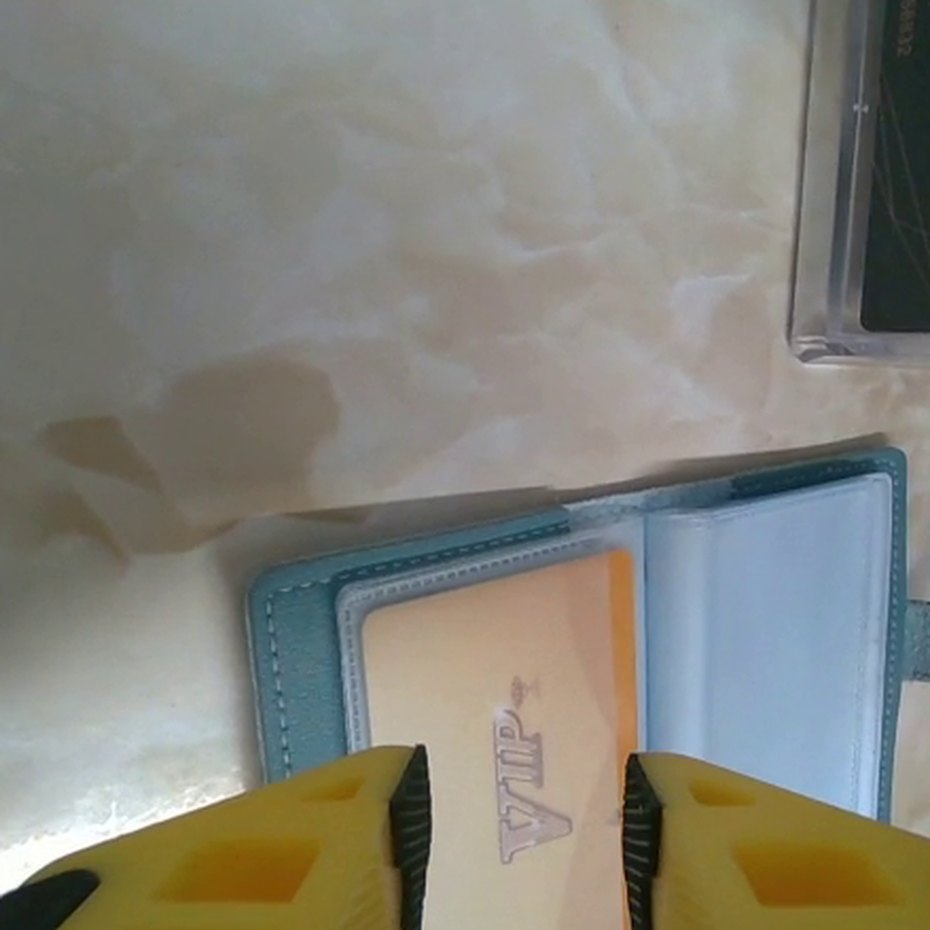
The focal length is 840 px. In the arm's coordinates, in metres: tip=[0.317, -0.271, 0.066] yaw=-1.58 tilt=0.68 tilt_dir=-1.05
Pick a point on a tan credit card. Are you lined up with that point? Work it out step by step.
Tan credit card: at (494, 670)
Going straight down, the gripper lands at: (374, 678)
Offset right in the image ≈ 0.021 m
Offset up in the image ≈ -0.003 m
Image right, in the arm's axes = (cos(yaw), sin(yaw)) = (cos(-1.58), sin(-1.58)) = (-0.009, -1.000)
Image up, in the arm's axes = (-sin(yaw), cos(yaw)) = (1.000, -0.009)
Move = offset right * image right + offset up * image up = 0.021 * (-0.009, -1.000) + (-0.003) * (1.000, -0.009) = (-0.003, -0.021) m
Target = tip + move = (0.317, -0.271) + (-0.003, -0.021) = (0.314, -0.292) m
Length of the move = sqrt((-0.003)^2 + (-0.021)^2) = 0.021 m
Lined up (within 0.02 m)? 0.021 >= 0.02, so no
